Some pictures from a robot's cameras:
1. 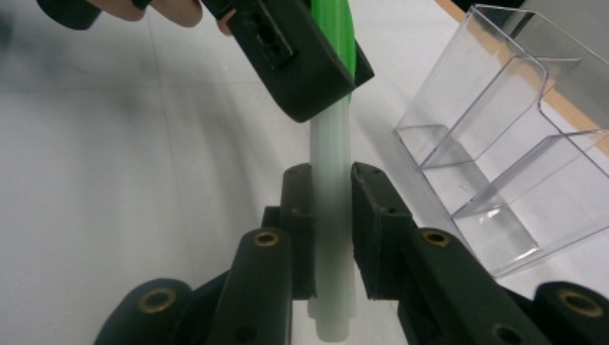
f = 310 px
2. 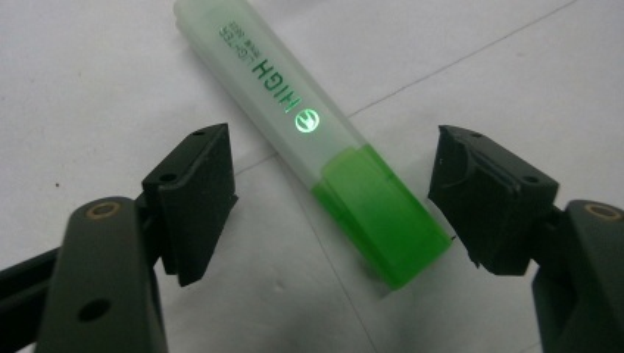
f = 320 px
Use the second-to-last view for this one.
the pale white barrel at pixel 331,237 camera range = 3.6in
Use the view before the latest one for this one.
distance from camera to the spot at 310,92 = 3.2in
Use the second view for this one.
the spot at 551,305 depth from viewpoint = 2.6in
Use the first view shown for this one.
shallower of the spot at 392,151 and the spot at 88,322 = the spot at 88,322
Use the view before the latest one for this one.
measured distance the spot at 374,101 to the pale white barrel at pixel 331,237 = 7.9in
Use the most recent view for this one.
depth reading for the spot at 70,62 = 4.7in
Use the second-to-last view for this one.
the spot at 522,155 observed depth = 6.1in
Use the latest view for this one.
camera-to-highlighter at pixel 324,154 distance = 3.8in
